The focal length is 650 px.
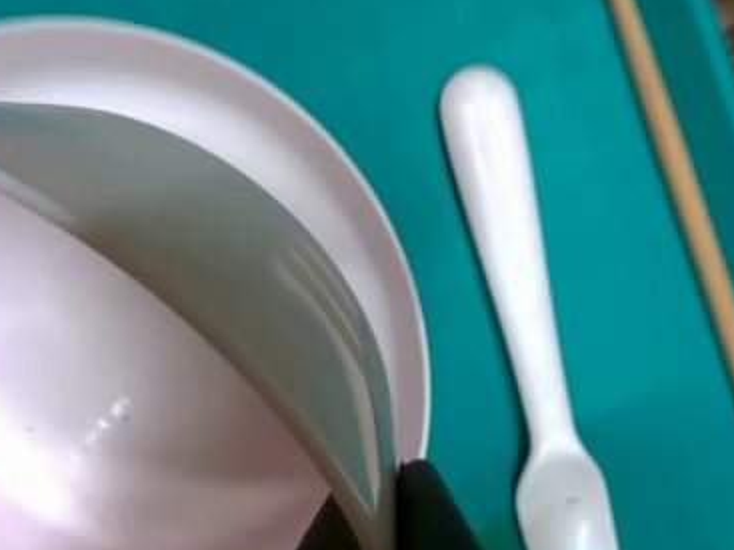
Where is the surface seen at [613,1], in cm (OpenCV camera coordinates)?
(7.0, -7.8, 17.9)

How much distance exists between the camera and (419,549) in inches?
2.65

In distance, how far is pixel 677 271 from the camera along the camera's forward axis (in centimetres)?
18.0

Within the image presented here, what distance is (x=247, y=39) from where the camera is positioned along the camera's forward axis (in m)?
0.182

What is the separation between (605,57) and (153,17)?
12.9cm

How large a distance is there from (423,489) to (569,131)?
131 mm

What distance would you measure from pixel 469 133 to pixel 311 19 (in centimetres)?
5.6

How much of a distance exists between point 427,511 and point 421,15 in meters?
0.149

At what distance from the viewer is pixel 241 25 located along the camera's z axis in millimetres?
182

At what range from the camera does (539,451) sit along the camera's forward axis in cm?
17.4

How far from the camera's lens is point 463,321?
7.12 inches

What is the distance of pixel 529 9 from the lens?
18.3 centimetres

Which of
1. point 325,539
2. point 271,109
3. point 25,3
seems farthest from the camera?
point 25,3

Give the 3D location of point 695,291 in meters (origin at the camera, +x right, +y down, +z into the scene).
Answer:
(0.093, 0.005, 0.180)

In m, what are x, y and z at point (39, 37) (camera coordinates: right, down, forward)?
(-0.082, -0.060, 0.163)

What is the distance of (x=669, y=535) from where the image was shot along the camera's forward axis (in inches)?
7.06

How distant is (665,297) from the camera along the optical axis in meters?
0.180

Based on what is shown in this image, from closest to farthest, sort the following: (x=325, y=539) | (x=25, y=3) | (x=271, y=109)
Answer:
(x=325, y=539)
(x=271, y=109)
(x=25, y=3)

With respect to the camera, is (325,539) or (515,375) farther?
(515,375)

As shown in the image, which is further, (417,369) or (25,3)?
(25,3)

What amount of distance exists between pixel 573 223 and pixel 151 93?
0.118 m

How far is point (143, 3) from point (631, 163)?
0.145 meters
